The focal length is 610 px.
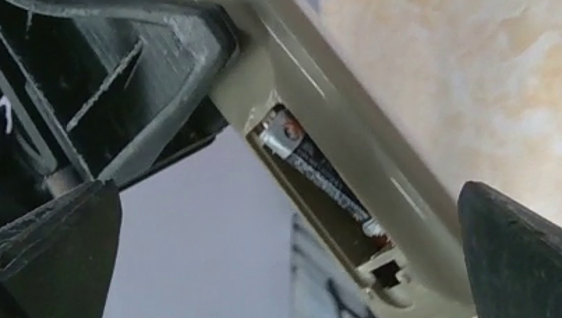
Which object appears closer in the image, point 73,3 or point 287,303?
point 73,3

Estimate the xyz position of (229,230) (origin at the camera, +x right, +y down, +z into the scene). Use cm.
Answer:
(-6.4, 8.9, 77.4)

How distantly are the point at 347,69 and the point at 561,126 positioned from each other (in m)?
0.265

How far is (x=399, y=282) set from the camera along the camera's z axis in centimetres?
16.7

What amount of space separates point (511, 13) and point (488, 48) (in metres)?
0.033

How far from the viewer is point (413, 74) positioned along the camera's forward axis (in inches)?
20.50

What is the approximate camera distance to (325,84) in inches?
6.26

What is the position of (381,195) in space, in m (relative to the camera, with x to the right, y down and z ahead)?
(0.027, 0.010, 0.160)

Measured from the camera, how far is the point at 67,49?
0.210 meters

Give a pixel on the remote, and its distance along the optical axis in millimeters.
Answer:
(325, 148), 164 millimeters

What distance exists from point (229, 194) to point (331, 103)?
2.003 feet

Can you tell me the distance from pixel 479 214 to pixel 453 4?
1.205ft

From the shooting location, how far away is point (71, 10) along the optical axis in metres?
0.186

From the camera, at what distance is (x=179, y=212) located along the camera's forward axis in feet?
2.438

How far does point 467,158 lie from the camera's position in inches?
18.27

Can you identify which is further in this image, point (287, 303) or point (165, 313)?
point (287, 303)

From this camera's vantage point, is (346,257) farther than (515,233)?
Yes

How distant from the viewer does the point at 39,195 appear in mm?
285
